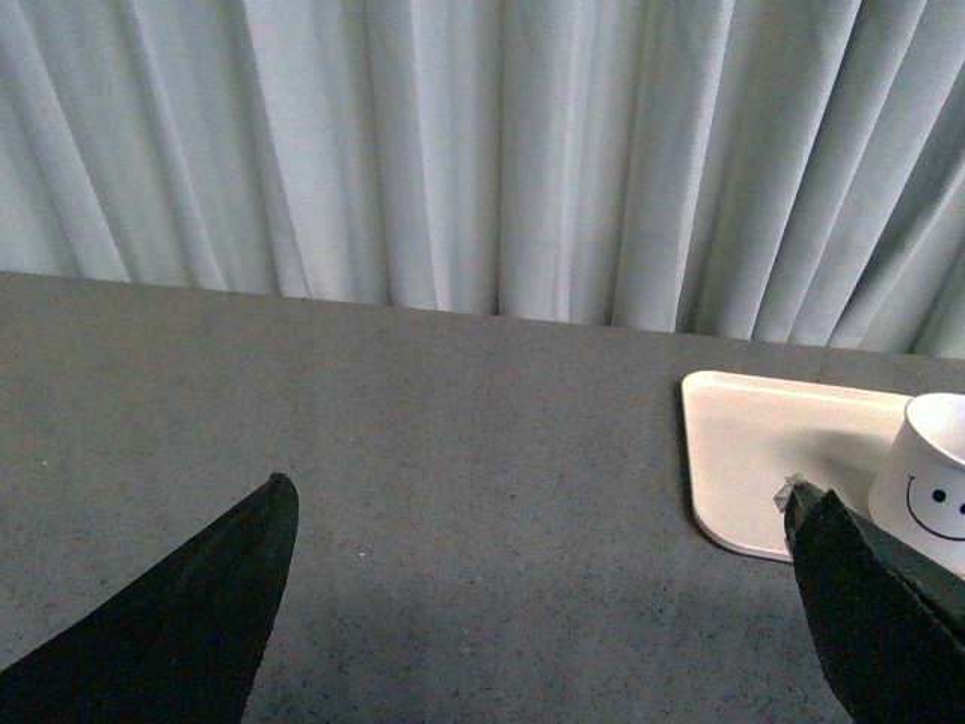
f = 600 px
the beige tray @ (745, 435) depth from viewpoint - 51.8 centimetres.
